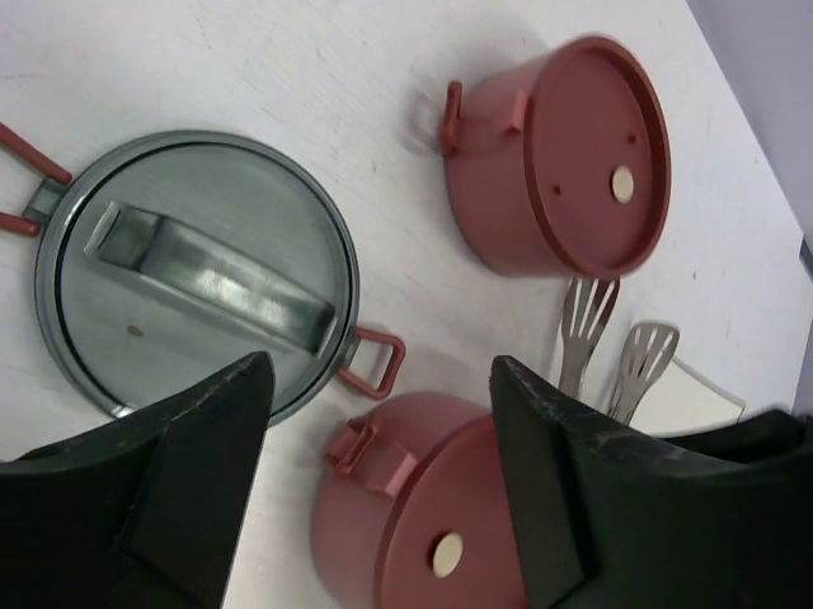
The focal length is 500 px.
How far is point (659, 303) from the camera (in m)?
0.486
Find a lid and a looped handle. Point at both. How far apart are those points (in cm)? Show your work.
Lid: pixel (196, 253), depth ≈ 19.1 cm
Looped handle: pixel (27, 155), depth ≈ 19.0 cm
Difference in the image plane ≈ 7.5 cm
Depth difference = 19.1 - 19.0 = 0.1 cm
Total distance = √(difference in the image plane² + depth difference²) = √(7.5² + 0.1²) = 7.5 cm
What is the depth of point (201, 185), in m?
0.232
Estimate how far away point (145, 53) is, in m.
0.216
